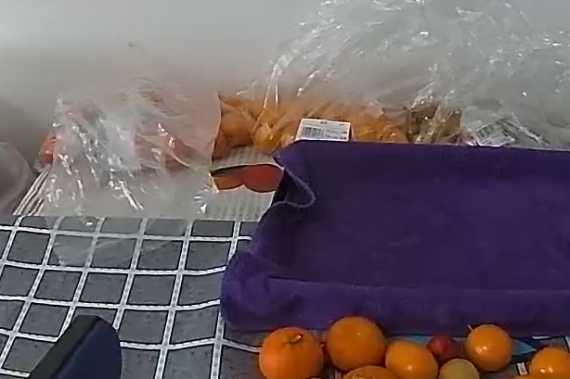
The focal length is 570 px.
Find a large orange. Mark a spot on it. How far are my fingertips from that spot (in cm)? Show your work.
Where the fingertips would meet: pixel (358, 306), depth ≈ 13.1 cm
Large orange: pixel (356, 345), depth ≈ 35.5 cm
Ahead = object depth - fingertip depth = 35.5 - 13.1 = 22.4 cm
Right of the fingertips ≈ -0.2 cm
Down from the fingertips ≈ 8.6 cm
Distance = √(ahead² + right² + down²) = √(22.4² + (-0.2)² + 8.6²) = 24.0 cm
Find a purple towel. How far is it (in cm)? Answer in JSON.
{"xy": [427, 240], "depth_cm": 47.8}
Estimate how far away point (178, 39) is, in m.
0.651
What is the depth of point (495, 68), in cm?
61.8
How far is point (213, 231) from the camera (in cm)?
48.3
